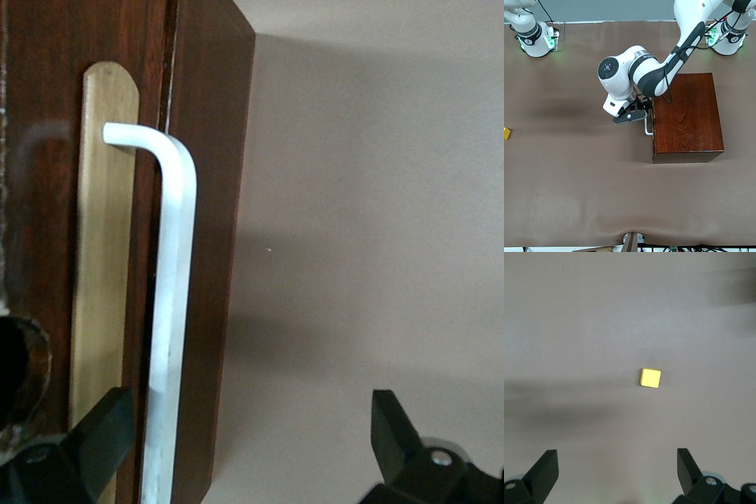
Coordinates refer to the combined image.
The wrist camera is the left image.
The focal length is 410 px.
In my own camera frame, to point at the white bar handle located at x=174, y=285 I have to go up.
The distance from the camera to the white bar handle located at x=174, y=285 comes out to fourteen centimetres.
